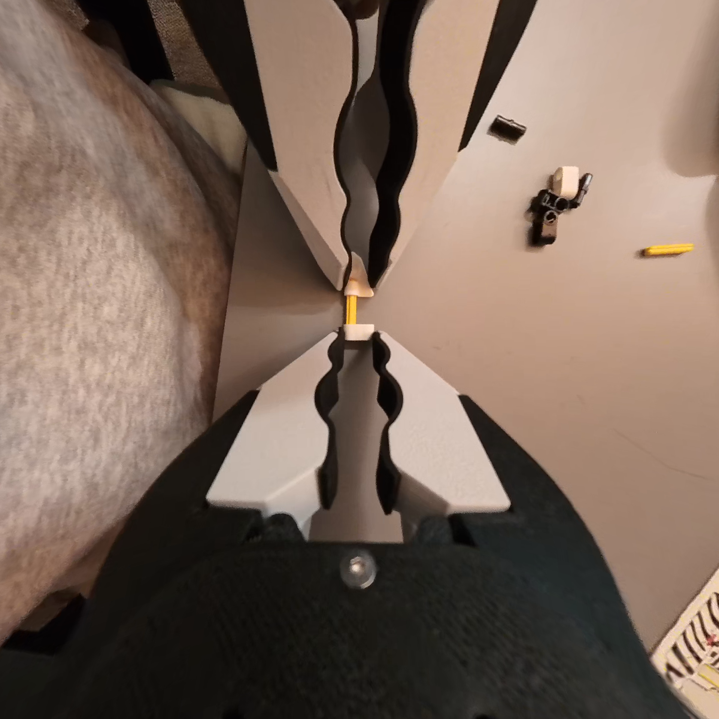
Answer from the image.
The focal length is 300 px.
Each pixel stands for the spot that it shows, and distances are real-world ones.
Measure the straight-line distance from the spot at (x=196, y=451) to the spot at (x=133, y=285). Roughly 84 mm.
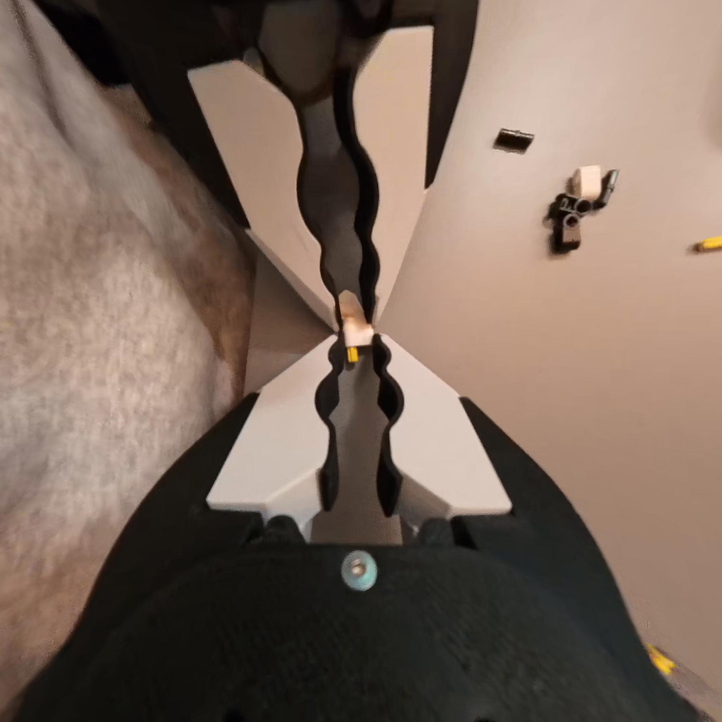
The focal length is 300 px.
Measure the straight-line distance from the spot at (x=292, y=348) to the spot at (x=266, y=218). Roughly 74 mm.
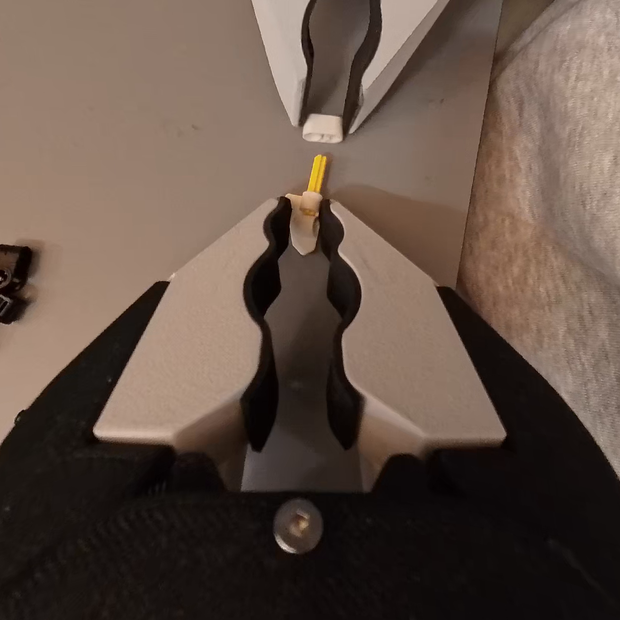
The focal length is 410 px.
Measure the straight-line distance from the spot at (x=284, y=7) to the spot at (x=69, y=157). Roughly 94 mm.
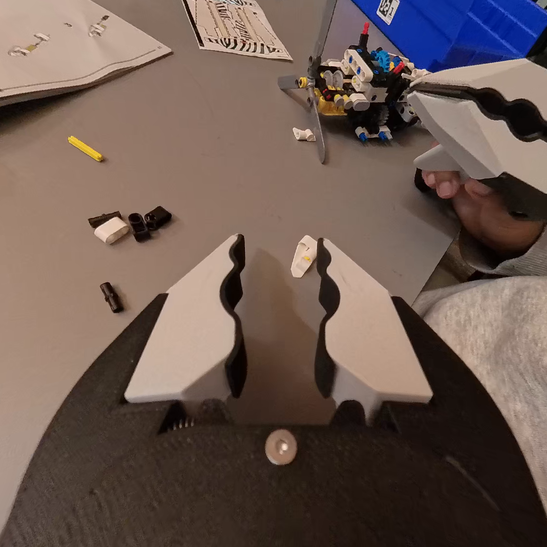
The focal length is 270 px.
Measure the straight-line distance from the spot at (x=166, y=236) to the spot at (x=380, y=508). Roughly 157 mm.
